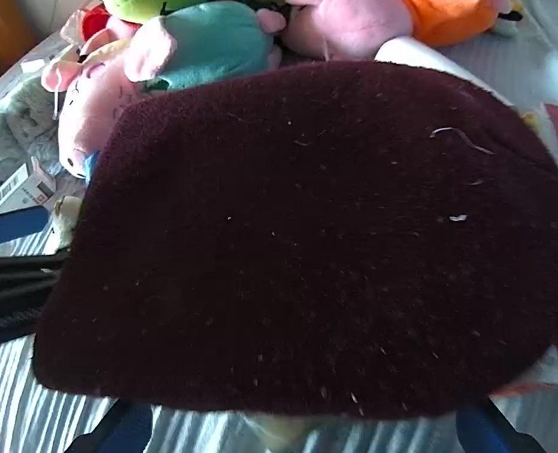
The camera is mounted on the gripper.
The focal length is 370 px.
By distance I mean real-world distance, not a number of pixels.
<question>Now find how far the spot at (55, 85) is from the spot at (271, 446).</question>
<answer>0.30m.</answer>
<question>Now find how far the spot at (359, 290) is from the spot at (490, 295).</question>
<answer>0.03m.</answer>
<question>Now find how far the spot at (252, 404) is from the spot at (389, 247).</question>
<answer>0.05m.</answer>
